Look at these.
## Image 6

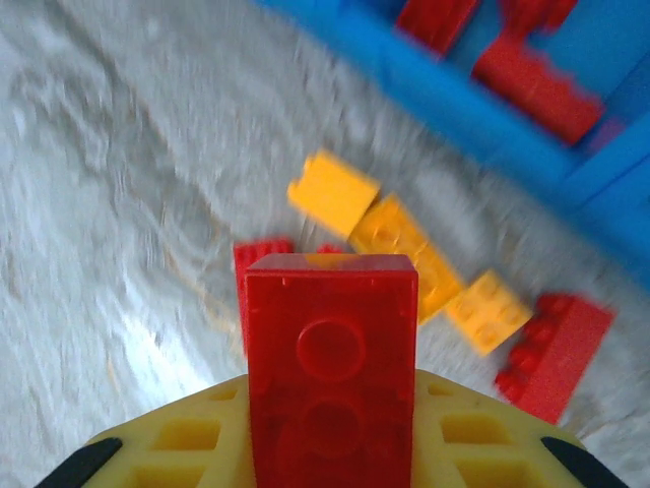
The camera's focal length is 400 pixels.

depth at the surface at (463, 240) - 22.6 cm
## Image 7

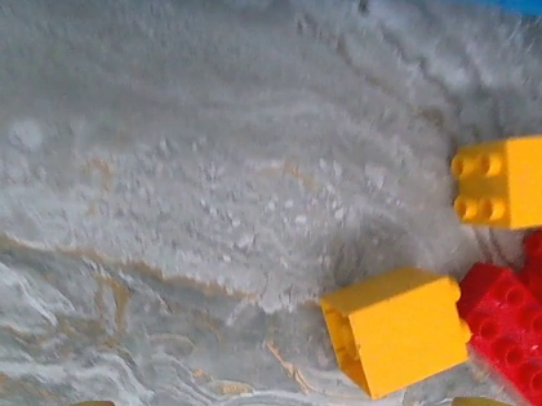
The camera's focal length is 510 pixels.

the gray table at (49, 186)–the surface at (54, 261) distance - 2.6 cm
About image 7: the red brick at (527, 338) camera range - 19.2 cm
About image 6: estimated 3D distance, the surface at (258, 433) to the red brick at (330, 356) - 2.0 cm
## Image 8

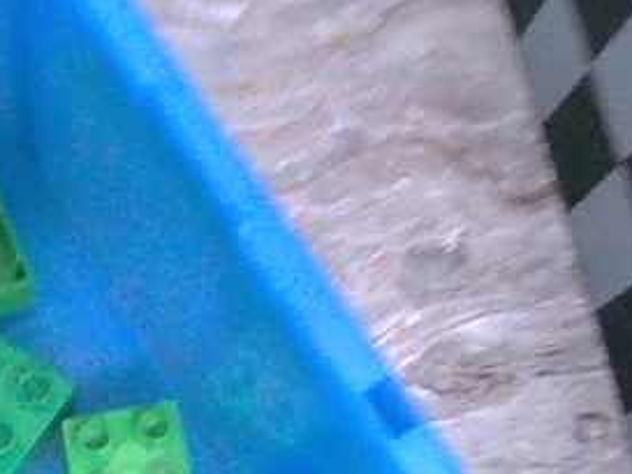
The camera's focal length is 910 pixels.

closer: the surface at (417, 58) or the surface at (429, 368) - the surface at (429, 368)
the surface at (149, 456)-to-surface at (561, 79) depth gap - 9.7 cm
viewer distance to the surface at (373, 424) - 16.9 cm
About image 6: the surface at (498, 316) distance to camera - 20.1 cm
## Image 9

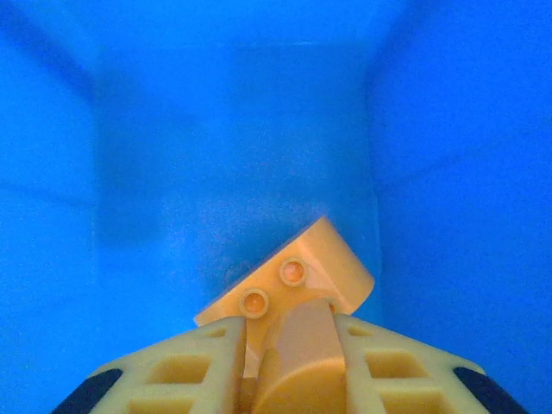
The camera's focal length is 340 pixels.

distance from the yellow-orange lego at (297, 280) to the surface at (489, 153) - 6.4 cm
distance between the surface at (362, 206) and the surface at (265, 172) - 4.7 cm
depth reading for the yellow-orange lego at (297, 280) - 10.7 cm
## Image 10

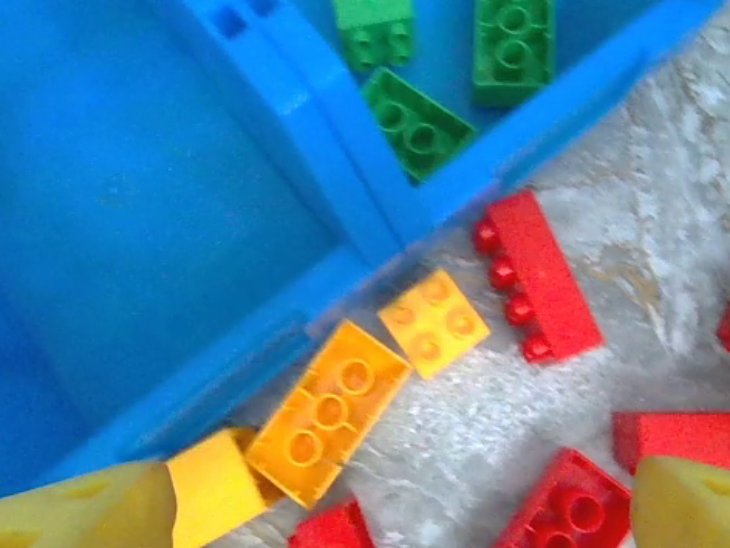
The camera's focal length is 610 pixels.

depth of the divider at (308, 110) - 15.7 cm
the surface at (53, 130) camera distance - 28.2 cm
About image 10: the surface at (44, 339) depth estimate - 26.2 cm
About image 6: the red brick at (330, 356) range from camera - 6.5 cm
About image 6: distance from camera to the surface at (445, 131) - 20.4 cm
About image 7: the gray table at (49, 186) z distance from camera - 17.3 cm
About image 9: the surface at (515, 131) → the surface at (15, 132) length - 14.1 cm
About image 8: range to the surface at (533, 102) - 36.2 cm
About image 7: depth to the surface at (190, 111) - 18.3 cm
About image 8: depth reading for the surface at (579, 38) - 32.9 cm
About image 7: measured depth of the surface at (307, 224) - 19.3 cm
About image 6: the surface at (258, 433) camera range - 6.8 cm
